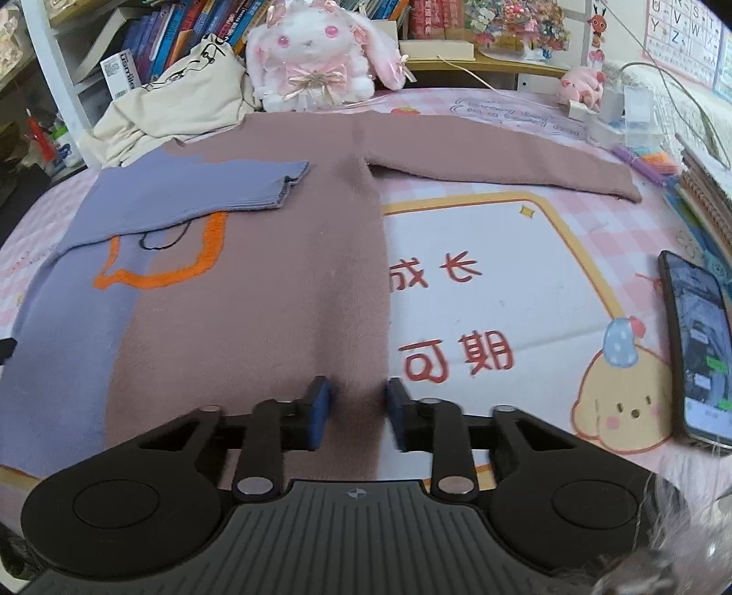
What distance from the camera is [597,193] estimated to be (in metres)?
0.255

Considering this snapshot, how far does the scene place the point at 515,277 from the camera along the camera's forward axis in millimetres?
205

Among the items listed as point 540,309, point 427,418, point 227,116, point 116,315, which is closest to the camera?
point 427,418

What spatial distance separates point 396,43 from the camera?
0.396 m

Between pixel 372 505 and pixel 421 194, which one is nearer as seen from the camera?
pixel 372 505

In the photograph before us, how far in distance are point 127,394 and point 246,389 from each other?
85 millimetres

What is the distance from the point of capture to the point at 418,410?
97 millimetres

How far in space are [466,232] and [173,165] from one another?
0.352 meters

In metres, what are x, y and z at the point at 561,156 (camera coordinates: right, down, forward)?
(0.218, -0.155, 0.287)

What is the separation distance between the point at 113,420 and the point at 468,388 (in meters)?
0.208

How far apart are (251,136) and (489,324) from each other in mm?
347

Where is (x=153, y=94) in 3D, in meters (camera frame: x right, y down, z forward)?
(-0.326, -0.342, 0.408)

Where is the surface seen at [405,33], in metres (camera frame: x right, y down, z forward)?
(0.087, -0.453, 0.433)

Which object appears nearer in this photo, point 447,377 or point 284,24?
point 447,377

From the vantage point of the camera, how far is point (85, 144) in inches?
15.82

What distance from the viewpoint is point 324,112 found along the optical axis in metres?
0.405

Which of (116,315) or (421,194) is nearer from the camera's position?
(116,315)

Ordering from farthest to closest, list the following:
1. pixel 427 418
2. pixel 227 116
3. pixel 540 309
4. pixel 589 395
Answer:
pixel 227 116
pixel 540 309
pixel 589 395
pixel 427 418

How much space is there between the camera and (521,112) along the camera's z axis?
0.377 m

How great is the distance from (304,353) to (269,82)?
0.398 m

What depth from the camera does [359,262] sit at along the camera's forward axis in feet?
0.693

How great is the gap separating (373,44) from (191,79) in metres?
0.290

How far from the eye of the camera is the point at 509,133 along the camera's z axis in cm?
31.5
